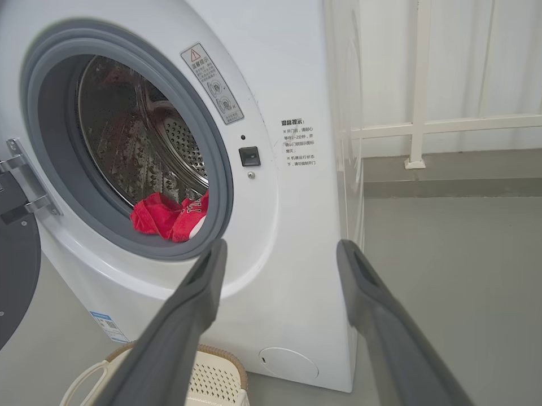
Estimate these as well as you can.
If a photographer sorted just the white railing at (422, 127) and the warning sticker at (196, 58) into near and far layers, would the warning sticker at (196, 58) go in the foreground or the background?
[A] the foreground
[B] the background
-> A
If the photo were rotated 180 degrees, which side of the printed notice at (299, 138) would the warning sticker at (196, 58) be on, right or left?
[A] left
[B] right
-> B
If the printed notice at (299, 138) slides left in the image, does the sideways gap between it and the white railing at (422, 127) get smaller?
[A] yes
[B] no
-> B
Measuring distance in pixels from the image's bottom edge, which of the printed notice at (299, 138) or the warning sticker at (196, 58) is closer?
[A] the warning sticker
[B] the printed notice
-> B
To have a horizontal scan of the image reach the warning sticker at (196, 58) only after the white railing at (422, 127), should it begin at the left or right edge?
[A] left
[B] right
-> B
